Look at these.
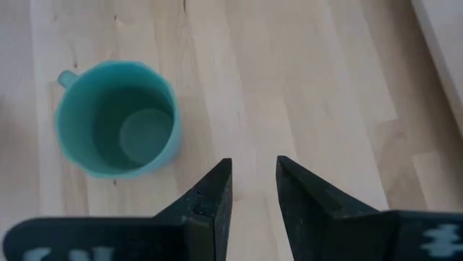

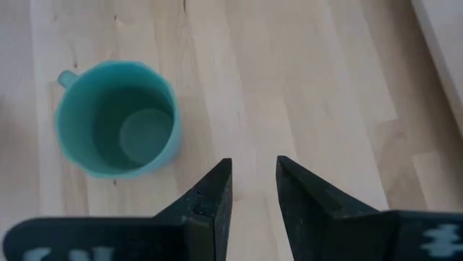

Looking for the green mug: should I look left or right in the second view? left
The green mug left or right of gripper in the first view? left
